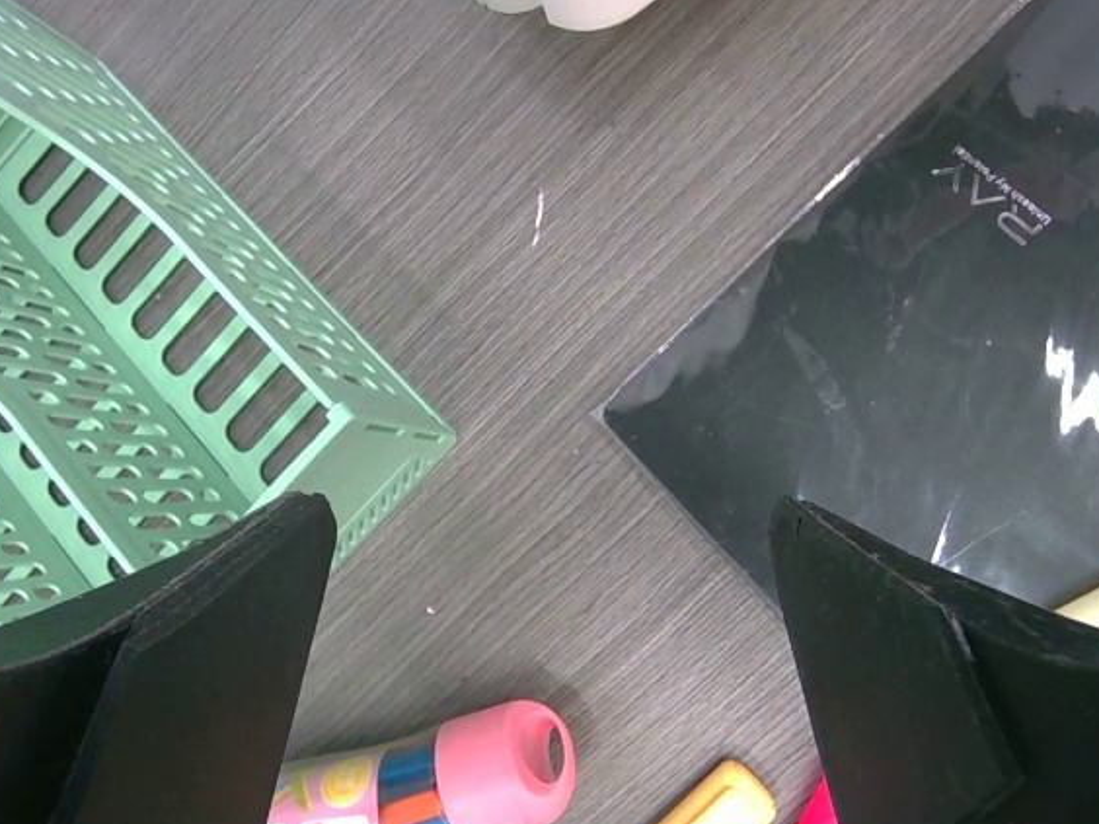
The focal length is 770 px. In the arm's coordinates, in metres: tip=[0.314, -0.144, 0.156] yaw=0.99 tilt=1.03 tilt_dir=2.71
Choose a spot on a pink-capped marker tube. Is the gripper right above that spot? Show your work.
Pink-capped marker tube: pixel (484, 778)
Spot straight below the gripper: (641, 520)
Gap right in the picture ≈ -0.047 m
Gap up in the picture ≈ -0.082 m
Picture right, in the arm's axes = (cos(yaw), sin(yaw)) = (cos(0.99), sin(0.99)) = (0.549, 0.836)
Picture up, in the arm's axes = (-sin(yaw), cos(yaw)) = (-0.836, 0.549)
Move = gap right × picture right + gap up × picture up = -0.047 × (0.549, 0.836) + (-0.082) × (-0.836, 0.549) = (0.043, -0.084) m
Target = tip + move = (0.314, -0.144) + (0.043, -0.084) = (0.357, -0.228) m
Distance to move = √(0.043² + (-0.084)²) = 0.094 m
Lined up (within 0.02 m)? 0.094 ≥ 0.02, so no
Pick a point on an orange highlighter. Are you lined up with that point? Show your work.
Orange highlighter: pixel (727, 811)
Spot straight below the gripper: (641, 520)
Gap right in the picture ≈ 0.030 m
Gap up in the picture ≈ -0.098 m
Picture right, in the arm's axes = (cos(yaw), sin(yaw)) = (cos(0.99), sin(0.99)) = (0.549, 0.836)
Picture up, in the arm's axes = (-sin(yaw), cos(yaw)) = (-0.836, 0.549)
Move = gap right × picture right + gap up × picture up = 0.030 × (0.549, 0.836) + (-0.098) × (-0.836, 0.549) = (0.098, -0.029) m
Target = tip + move = (0.314, -0.144) + (0.098, -0.029) = (0.412, -0.173) m
Distance to move = √(0.098² + (-0.029)²) = 0.102 m
Lined up (within 0.02 m)? 0.102 ≥ 0.02, so no
